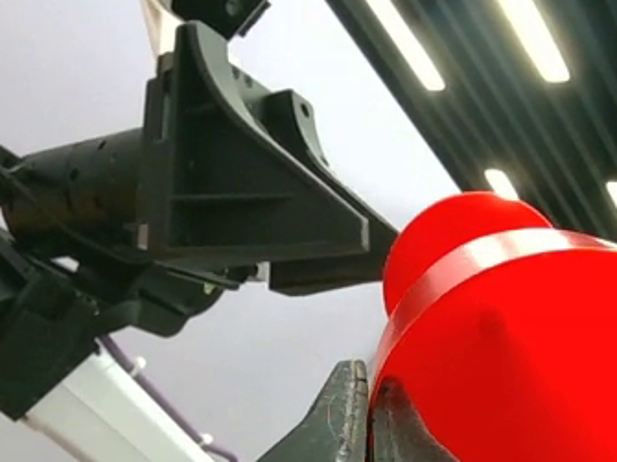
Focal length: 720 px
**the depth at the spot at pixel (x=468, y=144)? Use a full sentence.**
Looking through the camera, the spot at pixel (x=468, y=144) is about 362.9 cm away.

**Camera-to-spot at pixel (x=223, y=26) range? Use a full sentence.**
Relative to the camera, the spot at pixel (x=223, y=26) sits at a depth of 35.8 cm.

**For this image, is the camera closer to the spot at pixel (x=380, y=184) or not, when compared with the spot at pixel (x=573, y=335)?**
No.

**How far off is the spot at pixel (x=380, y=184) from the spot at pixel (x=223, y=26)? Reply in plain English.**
Straight-line distance, the spot at pixel (x=223, y=26) to the spot at pixel (x=380, y=184): 63.2 cm.

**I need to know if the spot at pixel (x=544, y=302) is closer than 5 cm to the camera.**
No.

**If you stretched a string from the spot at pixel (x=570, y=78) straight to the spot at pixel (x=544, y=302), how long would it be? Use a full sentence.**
In the real scene, the spot at pixel (x=570, y=78) and the spot at pixel (x=544, y=302) are separated by 267.6 cm, point to point.

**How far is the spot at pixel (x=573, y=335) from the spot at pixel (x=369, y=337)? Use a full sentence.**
distance from the spot at pixel (x=573, y=335) to the spot at pixel (x=369, y=337) is roughly 88.5 cm

